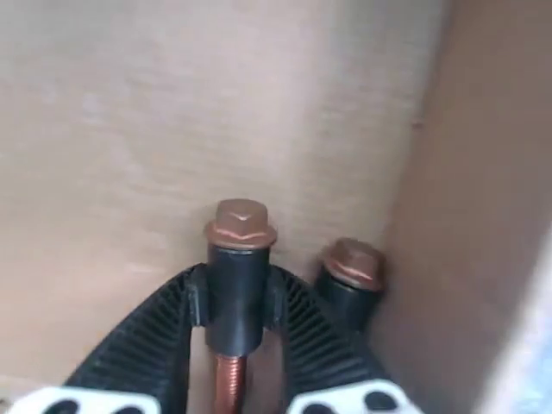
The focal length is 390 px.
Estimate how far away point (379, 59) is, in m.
0.122
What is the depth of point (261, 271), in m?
0.112
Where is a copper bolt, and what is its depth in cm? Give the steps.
Location: (354, 262)
Edges: (324, 253), (379, 271)
Size in pixels = √((379 - 324)² + (271 - 253)²) = 58 px
Actual size ≈ 1.8 cm
Distance = focal length × actual size / size in pixels = 390 × 1.8 / 58 = 12.1 cm
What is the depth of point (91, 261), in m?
0.134
